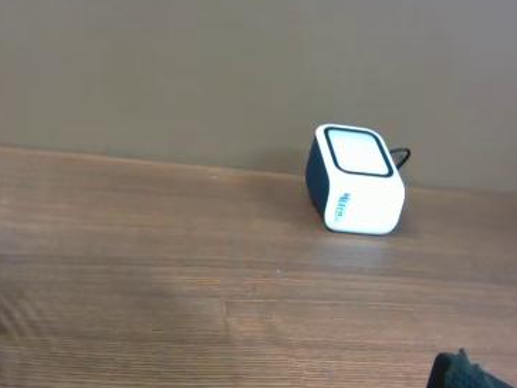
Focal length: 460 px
Set the gripper width for the white scanner: how wide is it?
Around 11.6 cm, I'd say.
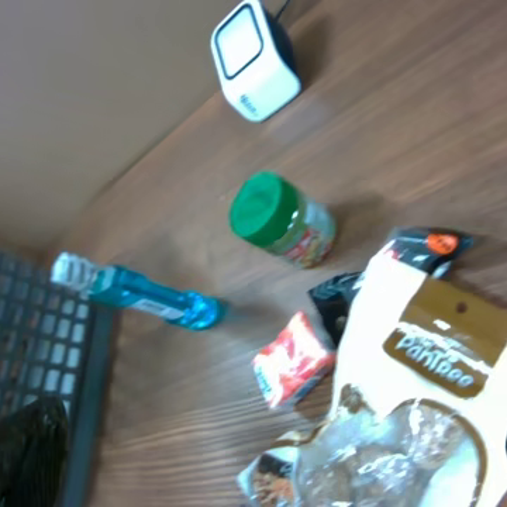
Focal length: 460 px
Set the gripper width for the green-lidded jar: how wide is it?
Around 5.7 cm, I'd say.
